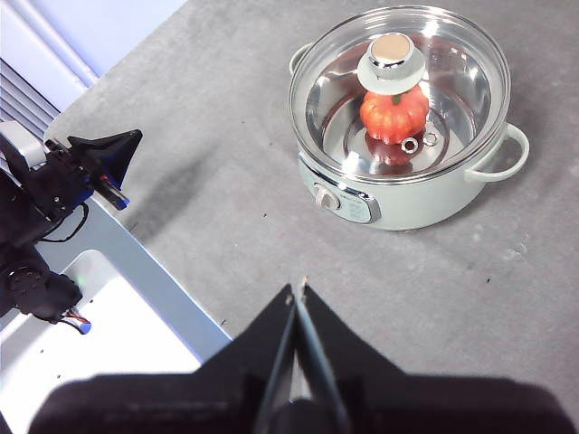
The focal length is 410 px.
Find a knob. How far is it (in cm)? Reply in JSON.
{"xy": [327, 199], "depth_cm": 47.5}
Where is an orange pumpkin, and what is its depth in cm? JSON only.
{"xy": [393, 117], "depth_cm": 48.3}
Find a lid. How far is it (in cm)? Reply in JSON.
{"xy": [386, 51], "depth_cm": 40.6}
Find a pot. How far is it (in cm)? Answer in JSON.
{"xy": [409, 184], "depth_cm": 40.8}
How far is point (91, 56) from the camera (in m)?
1.331
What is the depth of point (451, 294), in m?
0.481
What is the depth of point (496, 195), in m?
0.519
